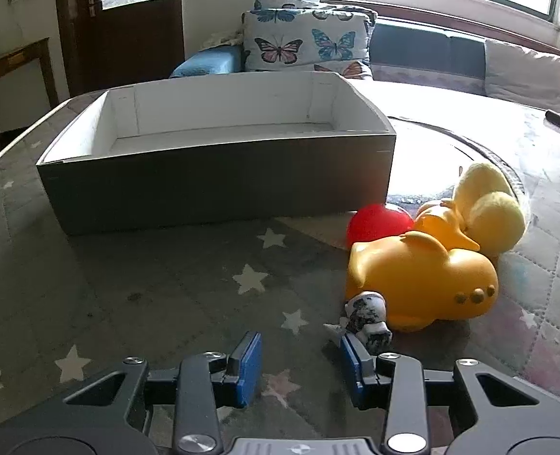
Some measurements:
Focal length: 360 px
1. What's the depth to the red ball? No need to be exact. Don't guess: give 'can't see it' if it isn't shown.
10 inches
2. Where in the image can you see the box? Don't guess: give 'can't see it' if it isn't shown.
column 222, row 184
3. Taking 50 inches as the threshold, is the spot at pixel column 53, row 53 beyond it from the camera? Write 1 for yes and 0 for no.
1
